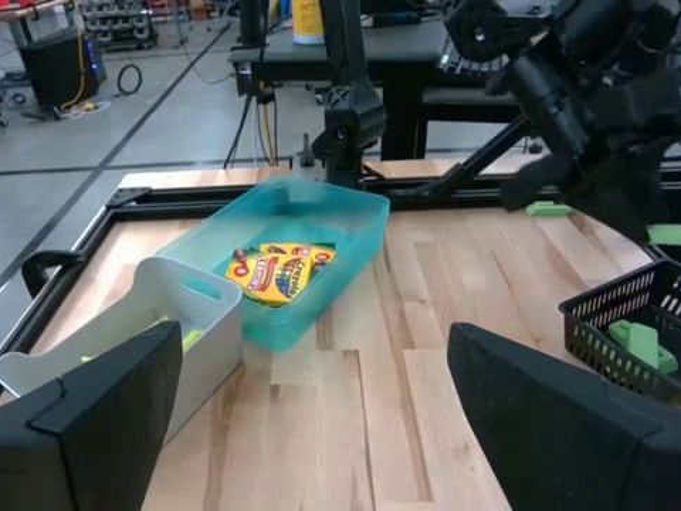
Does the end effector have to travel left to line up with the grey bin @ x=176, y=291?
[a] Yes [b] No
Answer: [a] Yes
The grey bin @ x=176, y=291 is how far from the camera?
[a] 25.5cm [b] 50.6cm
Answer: [b] 50.6cm
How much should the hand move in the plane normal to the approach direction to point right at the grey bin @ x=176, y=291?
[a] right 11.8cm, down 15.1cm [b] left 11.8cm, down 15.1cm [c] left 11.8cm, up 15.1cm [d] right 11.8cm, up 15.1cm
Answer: [b] left 11.8cm, down 15.1cm
